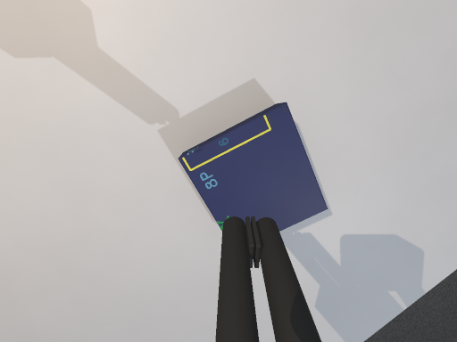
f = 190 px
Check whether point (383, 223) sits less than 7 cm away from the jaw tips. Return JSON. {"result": false}
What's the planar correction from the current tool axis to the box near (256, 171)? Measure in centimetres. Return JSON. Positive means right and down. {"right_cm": 0.8, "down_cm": -1.1}
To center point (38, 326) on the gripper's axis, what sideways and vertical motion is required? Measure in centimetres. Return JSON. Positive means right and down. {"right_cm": -18.7, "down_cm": 14.4}
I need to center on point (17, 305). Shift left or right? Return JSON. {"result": "left"}
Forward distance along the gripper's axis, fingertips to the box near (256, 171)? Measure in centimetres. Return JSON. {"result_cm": 4.4}
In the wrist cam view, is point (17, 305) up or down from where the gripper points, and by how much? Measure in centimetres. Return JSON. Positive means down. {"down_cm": 11.8}
